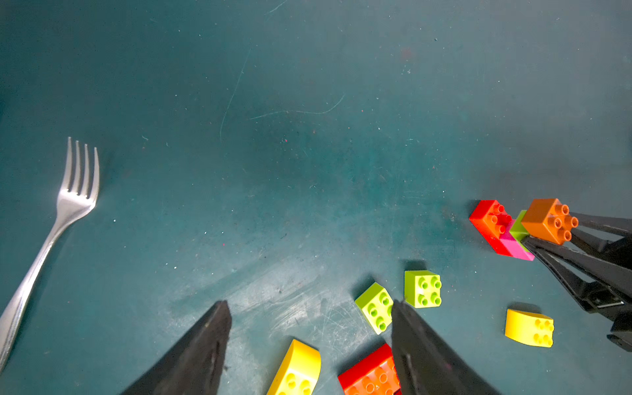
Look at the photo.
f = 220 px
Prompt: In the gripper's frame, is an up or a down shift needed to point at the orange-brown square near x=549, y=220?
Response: Down

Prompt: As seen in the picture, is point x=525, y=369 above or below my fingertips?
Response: Below

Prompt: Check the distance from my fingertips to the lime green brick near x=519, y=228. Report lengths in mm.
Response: About 265 millimetres

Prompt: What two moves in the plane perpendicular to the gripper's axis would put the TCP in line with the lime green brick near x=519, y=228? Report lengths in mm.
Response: Right by 222 millimetres and down by 53 millimetres

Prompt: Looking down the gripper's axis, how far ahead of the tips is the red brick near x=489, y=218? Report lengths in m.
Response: About 0.152 metres

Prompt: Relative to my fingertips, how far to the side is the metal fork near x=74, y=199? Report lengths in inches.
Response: Left by 7.8 inches

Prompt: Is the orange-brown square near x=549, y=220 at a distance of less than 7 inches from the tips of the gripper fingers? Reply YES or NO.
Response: NO

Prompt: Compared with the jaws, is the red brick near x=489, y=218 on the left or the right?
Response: Right

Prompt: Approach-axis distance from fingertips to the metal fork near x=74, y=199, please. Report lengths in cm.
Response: About 9.8 centimetres

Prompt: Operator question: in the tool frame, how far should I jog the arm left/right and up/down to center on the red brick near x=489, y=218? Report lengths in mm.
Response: Right by 204 millimetres and down by 53 millimetres

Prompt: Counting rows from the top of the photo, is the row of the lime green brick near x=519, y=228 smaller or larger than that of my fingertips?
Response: Smaller

